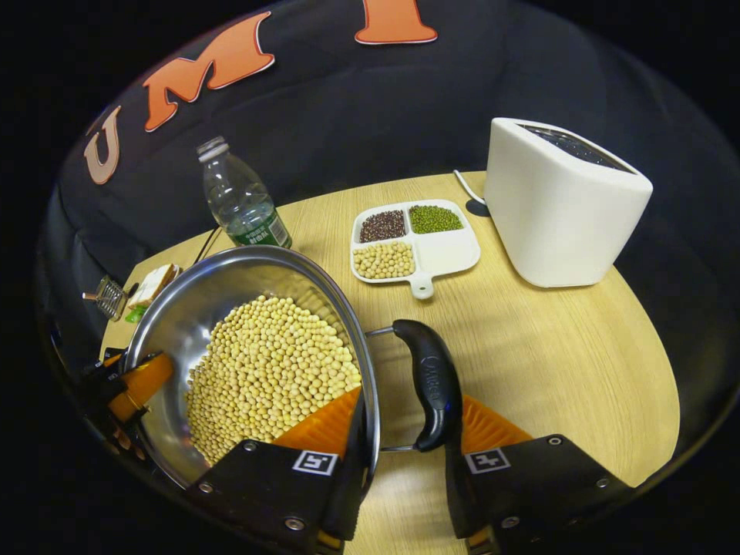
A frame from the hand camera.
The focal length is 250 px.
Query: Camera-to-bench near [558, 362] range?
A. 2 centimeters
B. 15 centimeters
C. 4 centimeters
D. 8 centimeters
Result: B. 15 centimeters
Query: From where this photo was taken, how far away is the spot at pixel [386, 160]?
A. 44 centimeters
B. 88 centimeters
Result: A. 44 centimeters
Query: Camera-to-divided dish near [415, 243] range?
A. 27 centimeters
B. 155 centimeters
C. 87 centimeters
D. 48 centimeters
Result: A. 27 centimeters
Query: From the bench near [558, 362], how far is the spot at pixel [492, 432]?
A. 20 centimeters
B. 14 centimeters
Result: B. 14 centimeters
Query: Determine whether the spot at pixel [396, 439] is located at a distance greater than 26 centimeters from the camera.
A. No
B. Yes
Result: A. No
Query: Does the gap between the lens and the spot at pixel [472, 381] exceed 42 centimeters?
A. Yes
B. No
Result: B. No
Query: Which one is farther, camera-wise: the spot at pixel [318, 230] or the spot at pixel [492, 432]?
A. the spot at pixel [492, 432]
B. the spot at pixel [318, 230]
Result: B. the spot at pixel [318, 230]
